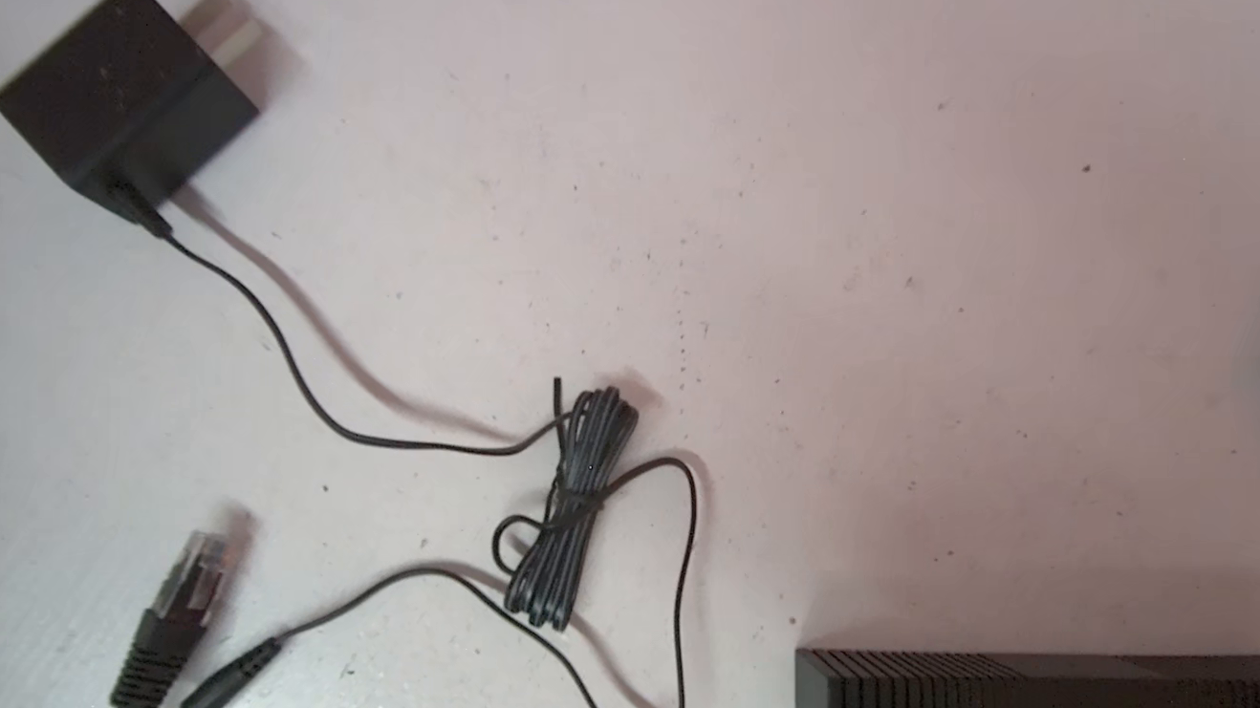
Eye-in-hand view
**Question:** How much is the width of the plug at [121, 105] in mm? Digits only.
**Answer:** 48

